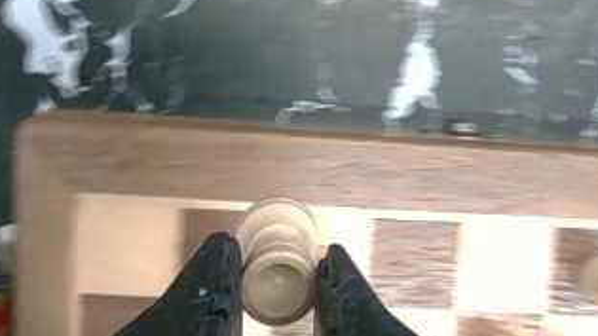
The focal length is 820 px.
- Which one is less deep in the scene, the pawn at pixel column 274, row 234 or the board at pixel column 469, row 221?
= pawn
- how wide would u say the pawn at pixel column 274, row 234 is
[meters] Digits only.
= 0.012
